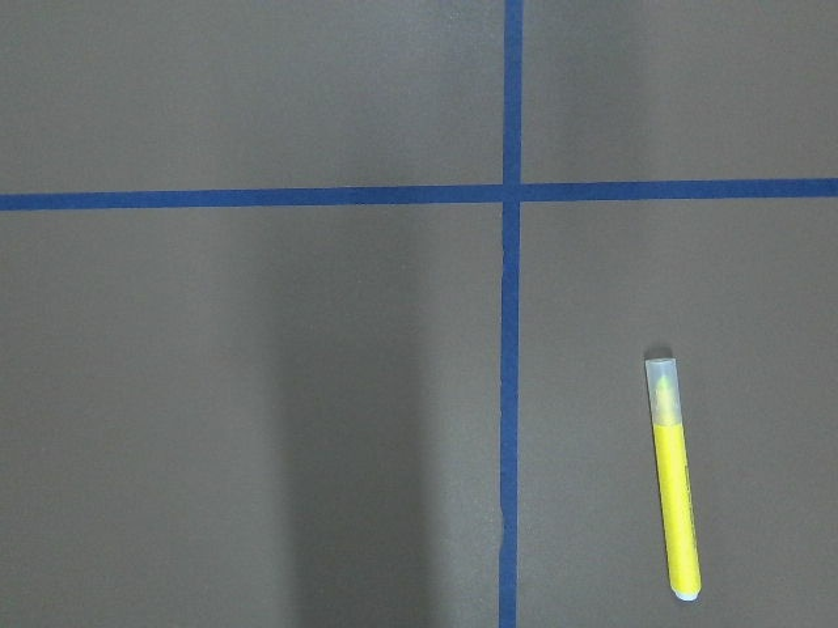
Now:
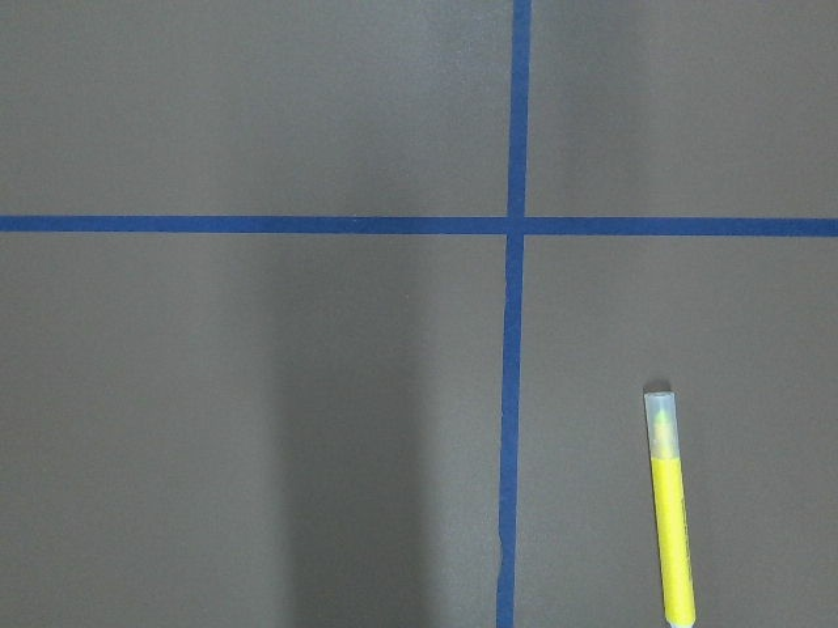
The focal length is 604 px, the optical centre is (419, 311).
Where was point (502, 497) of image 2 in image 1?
[502, 468]
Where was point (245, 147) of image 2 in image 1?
[238, 120]
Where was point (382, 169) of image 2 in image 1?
[376, 139]
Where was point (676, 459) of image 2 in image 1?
[678, 426]
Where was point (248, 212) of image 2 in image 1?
[242, 186]
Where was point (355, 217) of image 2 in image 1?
[350, 188]
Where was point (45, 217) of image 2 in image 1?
[41, 196]
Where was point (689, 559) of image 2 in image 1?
[693, 527]
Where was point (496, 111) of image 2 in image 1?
[490, 77]
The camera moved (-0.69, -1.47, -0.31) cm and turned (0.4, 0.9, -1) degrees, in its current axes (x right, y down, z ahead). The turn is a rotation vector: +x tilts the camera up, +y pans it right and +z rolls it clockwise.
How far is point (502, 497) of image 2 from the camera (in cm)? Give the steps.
Match in image 1: (502, 468)
Lens distortion: small
Corrected for the turn = (502, 468) rotated by (-0.4, -0.9, 1) degrees = (490, 474)
Parallax in y = 474 - 497 = -23 px
Pixels from centre = 474 - 311 = 163 px
Depth = (focal length * move down - pixels from centre * move ahead) / parallax = (604 * (-1.47) - 163 * (-0.31)) / (-23) = (-887.88 - (-50.53)) / (-23) = -837.35 / (-23) = 36.4 cm
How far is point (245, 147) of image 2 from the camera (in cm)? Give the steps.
Match in image 1: (238, 120)
Lens distortion: small
Corrected for the turn = (238, 120) rotated by (-0.4, -0.9, 1) degrees = (231, 121)
Parallax in y = 121 - 147 = -26 px
Pixels from centre = 121 - 311 = -190 px
Depth = (focal length * move down - pixels from centre * move ahead) / parallax = (604 * (-1.47) - (-190) * (-0.31)) / (-26) = (-887.88 - 58.9) / (-26) = -946.78 / (-26) = 36.4 cm
